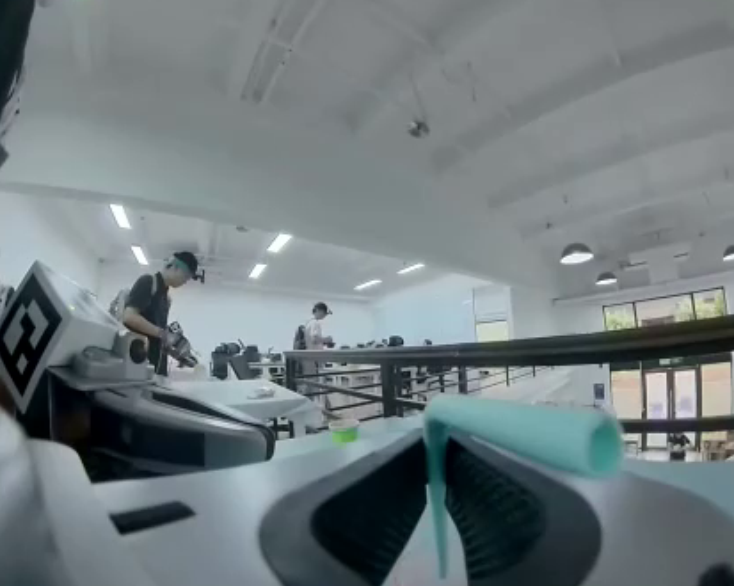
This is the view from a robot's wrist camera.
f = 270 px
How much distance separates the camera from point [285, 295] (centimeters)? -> 699.4 centimeters
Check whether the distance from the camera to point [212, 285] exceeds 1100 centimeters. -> no
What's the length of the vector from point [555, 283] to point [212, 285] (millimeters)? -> 8880 millimeters
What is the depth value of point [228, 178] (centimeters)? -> 256.2 centimeters
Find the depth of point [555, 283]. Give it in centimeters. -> 629.9 centimeters
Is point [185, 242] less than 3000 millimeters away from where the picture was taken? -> no
